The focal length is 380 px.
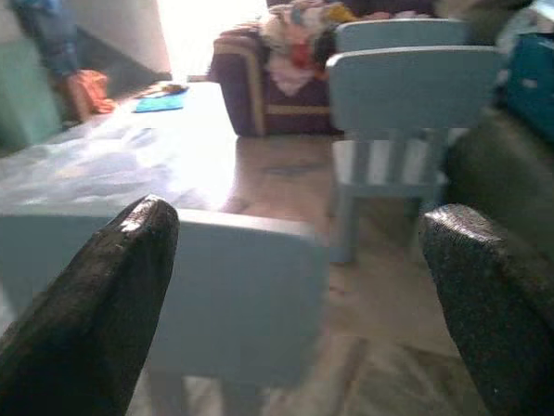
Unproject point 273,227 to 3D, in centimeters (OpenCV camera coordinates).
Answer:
(-0.3, 1.8, 34.4)

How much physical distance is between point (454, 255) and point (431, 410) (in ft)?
2.989

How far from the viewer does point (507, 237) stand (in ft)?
0.248

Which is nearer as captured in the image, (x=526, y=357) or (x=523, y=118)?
(x=526, y=357)

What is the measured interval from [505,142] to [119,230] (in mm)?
1033

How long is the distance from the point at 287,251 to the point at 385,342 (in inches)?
28.90

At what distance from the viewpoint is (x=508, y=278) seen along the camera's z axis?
2.65 inches

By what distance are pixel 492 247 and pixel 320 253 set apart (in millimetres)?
263

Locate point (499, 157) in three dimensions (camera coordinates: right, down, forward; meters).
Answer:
(0.534, -0.121, 0.902)

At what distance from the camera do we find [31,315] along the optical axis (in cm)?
5.7

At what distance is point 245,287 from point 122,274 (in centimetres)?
30.2

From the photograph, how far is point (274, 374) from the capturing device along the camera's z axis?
15.82 inches

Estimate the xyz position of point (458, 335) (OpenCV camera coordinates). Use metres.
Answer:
(0.041, 0.029, 0.085)

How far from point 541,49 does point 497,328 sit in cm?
105.1

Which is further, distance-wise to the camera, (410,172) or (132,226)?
(410,172)

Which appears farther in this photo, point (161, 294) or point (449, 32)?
point (449, 32)

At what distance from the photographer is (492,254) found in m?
0.072

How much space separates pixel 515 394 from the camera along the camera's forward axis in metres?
0.069

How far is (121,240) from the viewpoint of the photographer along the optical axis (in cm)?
7.1

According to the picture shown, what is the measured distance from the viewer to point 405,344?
0.946 meters

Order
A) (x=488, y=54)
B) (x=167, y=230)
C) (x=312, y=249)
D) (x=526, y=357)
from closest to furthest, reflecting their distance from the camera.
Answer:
(x=526, y=357) < (x=167, y=230) < (x=312, y=249) < (x=488, y=54)

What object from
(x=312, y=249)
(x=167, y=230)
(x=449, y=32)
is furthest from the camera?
(x=449, y=32)

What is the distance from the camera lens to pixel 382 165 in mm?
1028
